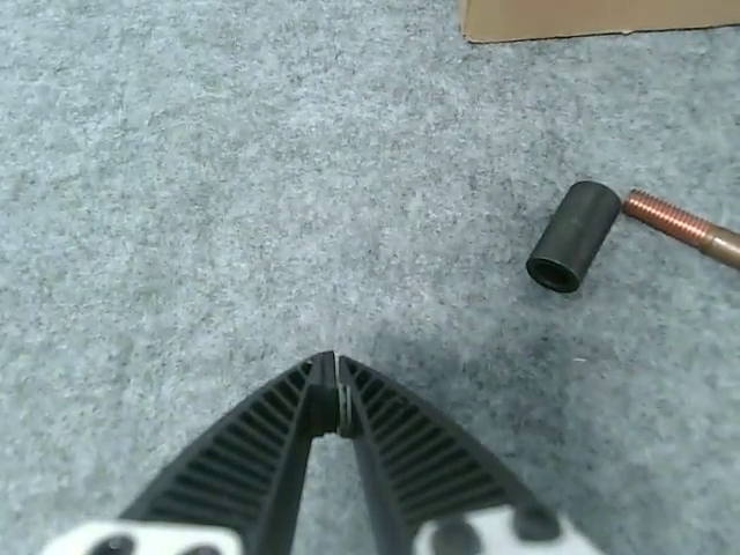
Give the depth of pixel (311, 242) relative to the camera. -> 0.184 meters.
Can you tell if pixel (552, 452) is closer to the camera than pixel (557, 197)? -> Yep.
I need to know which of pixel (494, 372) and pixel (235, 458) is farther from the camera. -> Pixel (494, 372).
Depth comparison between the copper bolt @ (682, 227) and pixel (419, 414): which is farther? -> The copper bolt @ (682, 227).
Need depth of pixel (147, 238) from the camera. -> 0.188 meters.
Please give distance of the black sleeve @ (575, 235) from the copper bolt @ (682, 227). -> 0.040 meters.
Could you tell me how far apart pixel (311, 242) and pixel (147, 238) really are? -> 0.059 meters.
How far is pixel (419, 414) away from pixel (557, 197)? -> 0.116 meters.
